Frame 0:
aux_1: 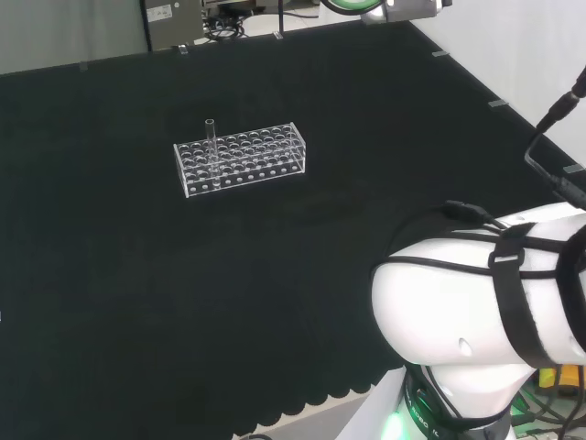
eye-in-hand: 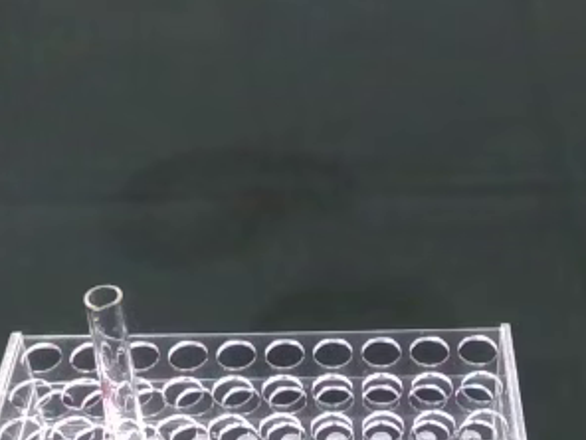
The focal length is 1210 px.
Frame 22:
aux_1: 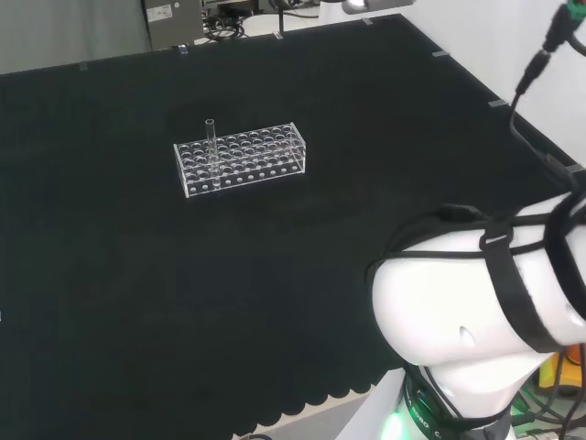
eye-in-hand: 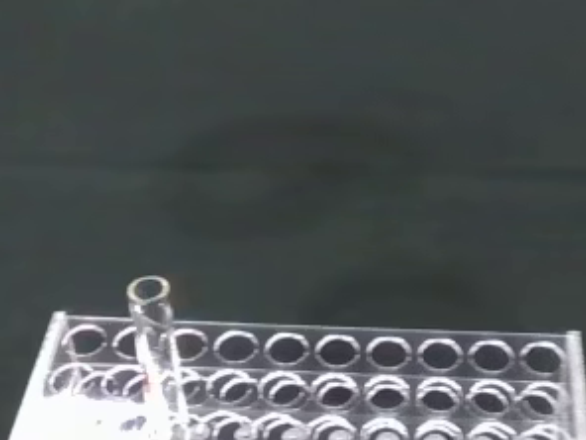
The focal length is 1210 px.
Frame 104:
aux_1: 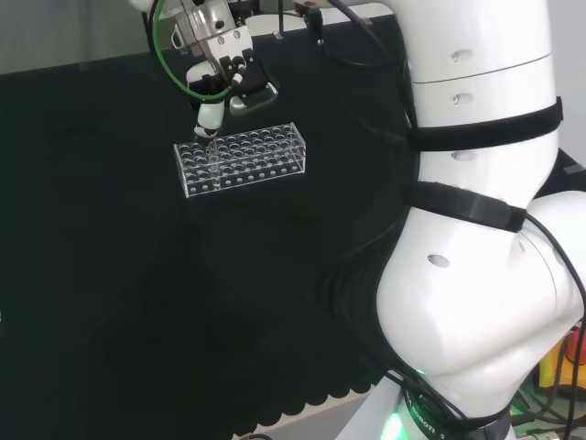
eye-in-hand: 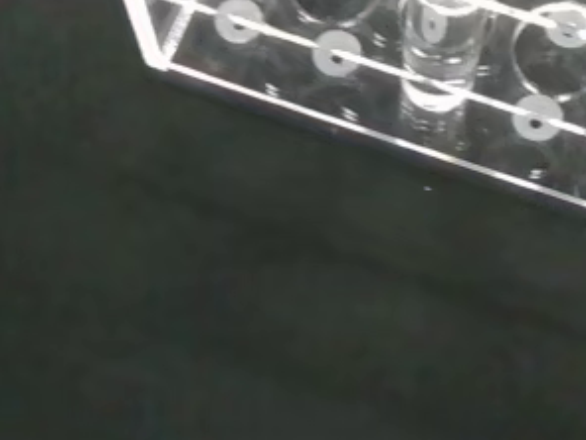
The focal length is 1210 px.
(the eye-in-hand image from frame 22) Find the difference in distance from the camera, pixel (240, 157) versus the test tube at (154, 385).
26.7 cm

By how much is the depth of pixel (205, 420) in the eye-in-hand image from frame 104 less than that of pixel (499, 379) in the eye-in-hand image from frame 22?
29.9 cm

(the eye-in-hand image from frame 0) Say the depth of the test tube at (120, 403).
55.5 cm

